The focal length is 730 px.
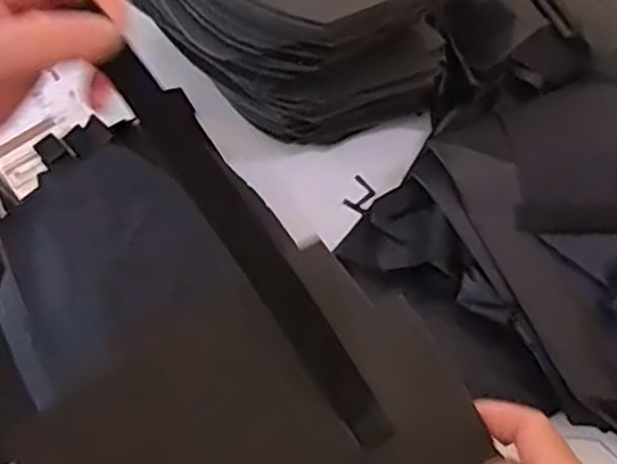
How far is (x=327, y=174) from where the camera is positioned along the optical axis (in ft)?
2.044

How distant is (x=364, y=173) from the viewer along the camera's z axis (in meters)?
0.621

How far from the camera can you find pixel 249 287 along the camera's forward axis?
62.1cm

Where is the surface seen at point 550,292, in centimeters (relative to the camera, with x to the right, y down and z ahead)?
(17.7, 4.3, 53.4)

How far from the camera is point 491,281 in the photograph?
0.546 meters

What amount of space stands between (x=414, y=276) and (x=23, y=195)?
1.109ft

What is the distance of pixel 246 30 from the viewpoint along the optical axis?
548 millimetres

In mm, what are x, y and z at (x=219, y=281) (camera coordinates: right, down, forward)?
(-75, 40, 618)

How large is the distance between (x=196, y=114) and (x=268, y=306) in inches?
7.14

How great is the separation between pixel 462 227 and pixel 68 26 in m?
0.353

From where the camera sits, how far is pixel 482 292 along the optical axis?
54.6cm

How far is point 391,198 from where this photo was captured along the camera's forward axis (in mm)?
605

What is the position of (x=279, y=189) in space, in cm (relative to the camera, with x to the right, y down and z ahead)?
(-2.5, -3.7, 61.9)

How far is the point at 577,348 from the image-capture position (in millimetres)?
522

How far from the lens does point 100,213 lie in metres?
0.597

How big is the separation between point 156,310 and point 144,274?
0.108 ft

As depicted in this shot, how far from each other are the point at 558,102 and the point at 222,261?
12.18 inches
